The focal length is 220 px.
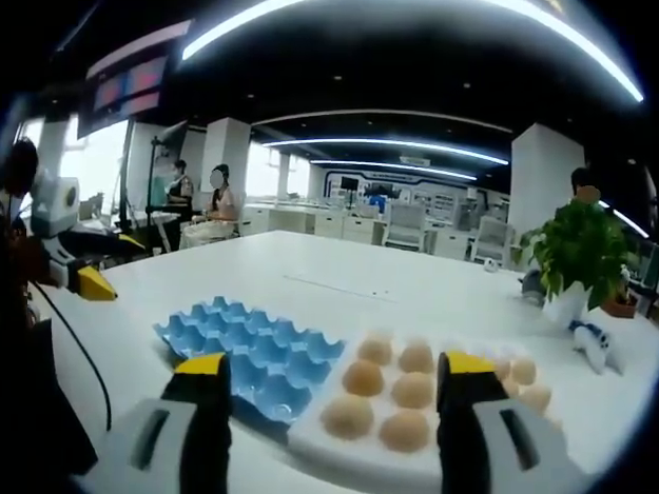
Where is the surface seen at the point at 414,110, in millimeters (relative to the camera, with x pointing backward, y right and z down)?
(-3052, 1440, -2359)

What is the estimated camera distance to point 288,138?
5.128 metres

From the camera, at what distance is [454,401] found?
52 millimetres

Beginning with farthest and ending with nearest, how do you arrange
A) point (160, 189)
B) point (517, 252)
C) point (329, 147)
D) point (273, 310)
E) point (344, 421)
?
1. point (329, 147)
2. point (160, 189)
3. point (517, 252)
4. point (273, 310)
5. point (344, 421)

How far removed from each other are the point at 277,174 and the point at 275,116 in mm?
1971

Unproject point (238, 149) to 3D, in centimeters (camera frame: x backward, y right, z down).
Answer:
(-401.6, -188.9, -205.0)

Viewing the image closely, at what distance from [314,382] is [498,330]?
38.2cm

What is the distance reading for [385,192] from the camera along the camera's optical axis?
5.451 m

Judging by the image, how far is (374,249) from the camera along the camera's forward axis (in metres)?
0.977

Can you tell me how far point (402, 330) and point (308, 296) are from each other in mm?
205

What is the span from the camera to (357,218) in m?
2.654

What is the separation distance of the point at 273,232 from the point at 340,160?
5002 millimetres

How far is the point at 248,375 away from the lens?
195 mm

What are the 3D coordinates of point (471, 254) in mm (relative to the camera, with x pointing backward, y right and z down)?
(-2204, 1661, 76)

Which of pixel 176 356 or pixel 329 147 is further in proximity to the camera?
pixel 329 147

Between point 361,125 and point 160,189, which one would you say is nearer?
point 160,189

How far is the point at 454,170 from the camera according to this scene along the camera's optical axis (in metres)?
5.098

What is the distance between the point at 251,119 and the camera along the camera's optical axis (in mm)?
4001

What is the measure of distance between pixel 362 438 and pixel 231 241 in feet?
2.939

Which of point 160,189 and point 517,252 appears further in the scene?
point 160,189

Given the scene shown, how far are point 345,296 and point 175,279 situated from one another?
0.413 m

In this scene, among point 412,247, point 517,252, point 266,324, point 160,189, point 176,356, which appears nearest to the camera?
point 176,356

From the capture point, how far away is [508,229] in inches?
78.52
